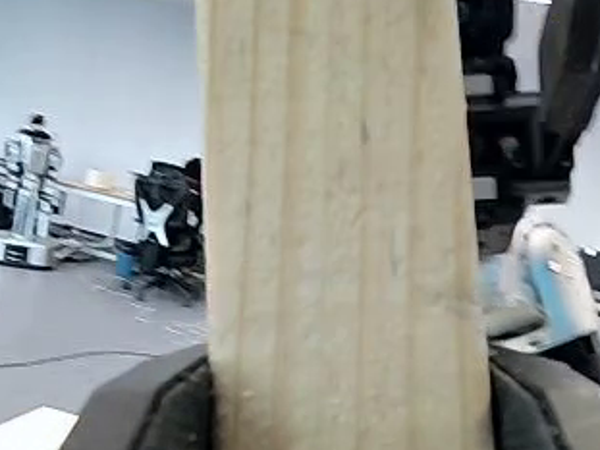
How far is the spot at pixel (388, 35) to the leg at pixel (352, 240)? Round it. Roughly 3 cm
What's the depth to the leg at pixel (352, 240)? Round it. Roughly 9 cm
For this image, is the spot at pixel (296, 118) less than 5.3 cm away from the camera? No
So is the spot at pixel (388, 35) further from the camera than 20 cm, would you say? No
Any idea how far the spot at pixel (328, 367) is from the spot at pixel (423, 159)? Round it. Roughly 3 cm
More than 3 cm between the camera and the spot at pixel (587, 394)? Yes
Give me the range from the camera to the spot at pixel (398, 145). Round it. Roughly 9 cm
